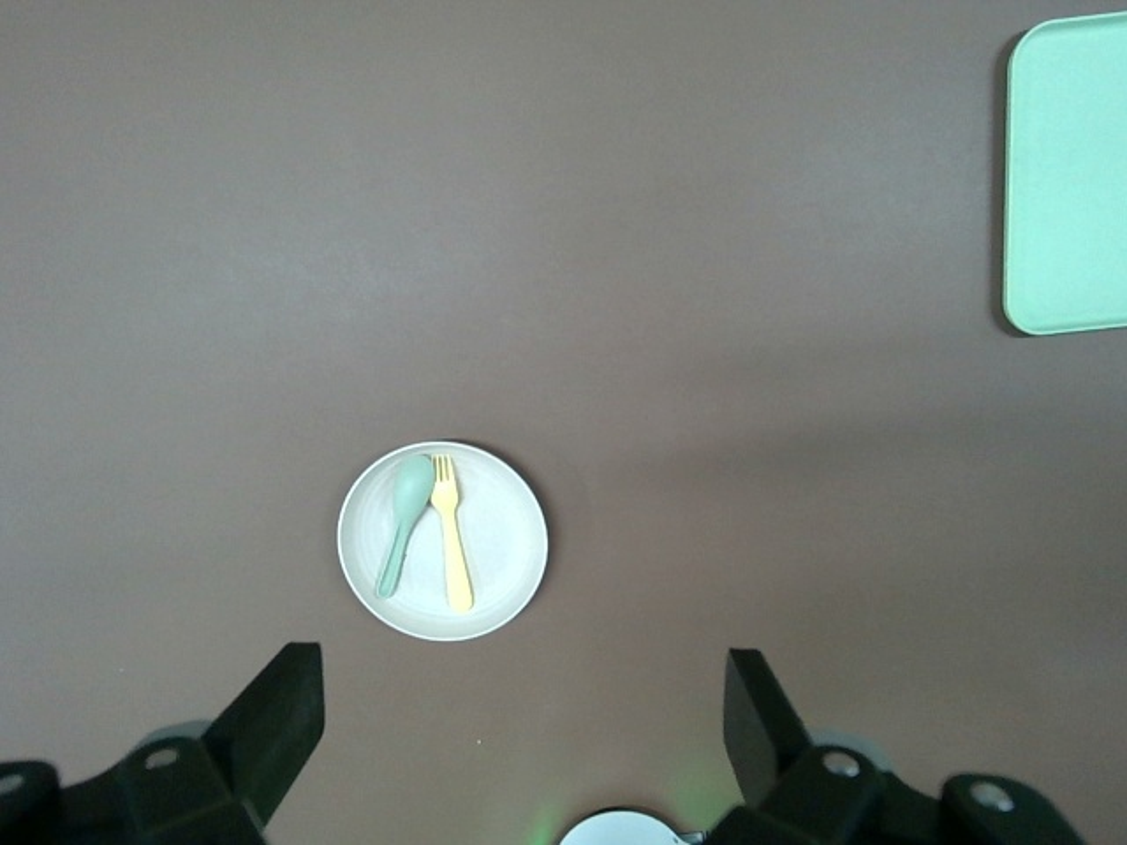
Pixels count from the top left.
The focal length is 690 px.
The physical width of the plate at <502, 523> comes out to 19.9 centimeters.
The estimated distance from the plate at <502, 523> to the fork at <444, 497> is 6.3 centimeters.
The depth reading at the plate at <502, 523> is 66.5 centimeters.
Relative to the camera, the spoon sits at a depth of 63.9 centimeters.
